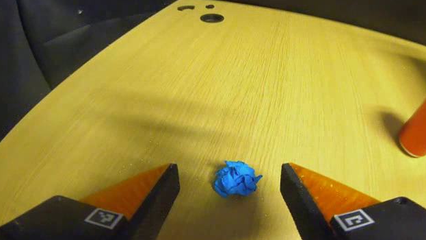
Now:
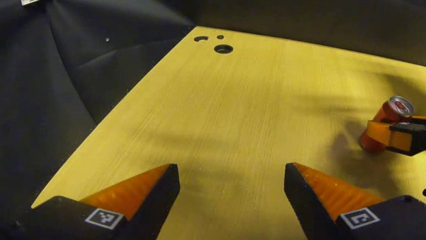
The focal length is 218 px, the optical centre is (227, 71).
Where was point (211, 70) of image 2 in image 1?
[192, 40]
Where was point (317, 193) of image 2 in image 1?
on the gripper
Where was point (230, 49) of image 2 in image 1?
[220, 18]
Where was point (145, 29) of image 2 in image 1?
[125, 1]
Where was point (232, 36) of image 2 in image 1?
[225, 5]
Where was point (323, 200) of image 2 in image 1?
on the gripper
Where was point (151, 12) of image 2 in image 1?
out of view
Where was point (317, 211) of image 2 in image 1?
on the gripper
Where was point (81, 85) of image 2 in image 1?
[50, 65]
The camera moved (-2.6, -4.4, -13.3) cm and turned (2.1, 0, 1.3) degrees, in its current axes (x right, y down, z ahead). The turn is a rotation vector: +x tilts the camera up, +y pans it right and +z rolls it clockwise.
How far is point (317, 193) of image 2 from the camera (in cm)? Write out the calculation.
In image 1: it moves with the camera, so can't triangulate
Depth by eye ≈ 10.0 cm
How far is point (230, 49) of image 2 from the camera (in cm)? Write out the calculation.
In image 1: (220, 18)
Lens distortion: too large to triangulate
Depth by eye ≈ 63.0 cm
